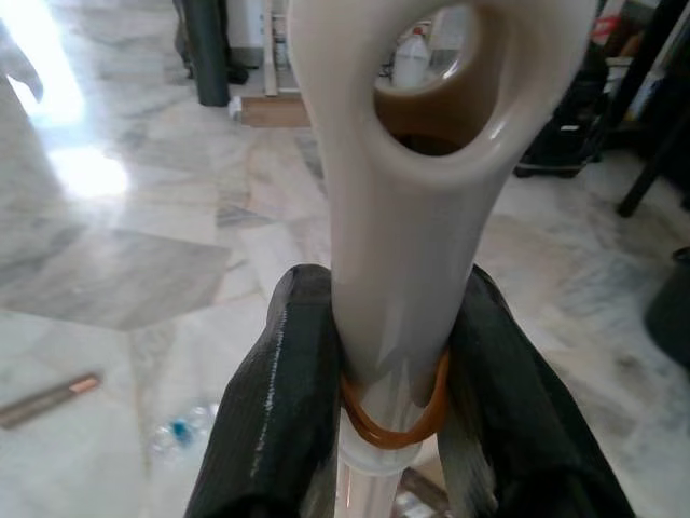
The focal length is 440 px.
proximity winner the spot at (23, 400) vs the spot at (352, 411):
The spot at (352, 411)
camera range to the spot at (648, 351):
102.7 centimeters
farther of the spot at (108, 329) and the spot at (35, 476):
The spot at (108, 329)
distance from camera to the spot at (47, 253):
109.7 centimeters
the spot at (126, 389) distance from viewpoint:
87.0 centimeters
Euclidean the spot at (47, 253)–the spot at (126, 389):
47.2 centimeters
the spot at (352, 411) → the spot at (35, 476) length:
95.4 centimeters
